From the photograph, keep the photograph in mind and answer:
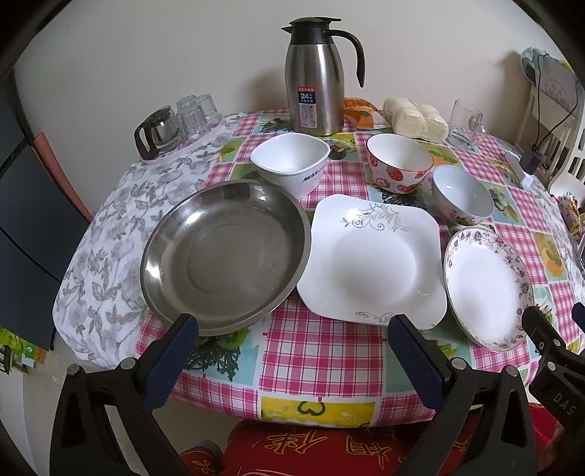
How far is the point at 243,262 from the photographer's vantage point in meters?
0.286

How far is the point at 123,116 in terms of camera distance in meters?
0.566

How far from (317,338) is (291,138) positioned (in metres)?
0.309

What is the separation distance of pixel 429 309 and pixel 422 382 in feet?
0.542

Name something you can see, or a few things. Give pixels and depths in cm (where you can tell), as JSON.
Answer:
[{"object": "round floral plate", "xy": [486, 286]}, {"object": "steel thermos jug", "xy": [316, 77], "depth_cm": 33.9}, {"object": "steel plate", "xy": [225, 253], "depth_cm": 29.7}, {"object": "white square plate", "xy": [373, 256], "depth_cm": 26.5}, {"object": "glass pot", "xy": [157, 130]}, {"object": "red chair cushion", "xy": [329, 450]}]

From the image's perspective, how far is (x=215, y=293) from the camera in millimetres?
265

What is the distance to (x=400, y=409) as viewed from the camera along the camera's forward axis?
0.544 ft

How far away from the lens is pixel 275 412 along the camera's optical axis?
0.185m

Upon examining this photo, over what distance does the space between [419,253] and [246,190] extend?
10.33 inches

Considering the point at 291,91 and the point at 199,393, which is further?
the point at 291,91

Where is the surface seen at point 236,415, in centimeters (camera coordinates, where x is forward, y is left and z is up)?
(19.3, 6.1, -17.8)

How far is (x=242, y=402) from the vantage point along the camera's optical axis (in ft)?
0.626

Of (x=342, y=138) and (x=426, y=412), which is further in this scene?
(x=342, y=138)

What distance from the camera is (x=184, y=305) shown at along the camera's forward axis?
0.258 m

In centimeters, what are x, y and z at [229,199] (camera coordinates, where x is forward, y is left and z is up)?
(34.0, 9.9, 8.2)

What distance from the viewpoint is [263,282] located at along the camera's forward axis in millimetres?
267

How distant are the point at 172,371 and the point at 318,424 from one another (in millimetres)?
180

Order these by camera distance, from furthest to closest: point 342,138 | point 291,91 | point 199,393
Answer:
point 342,138, point 291,91, point 199,393
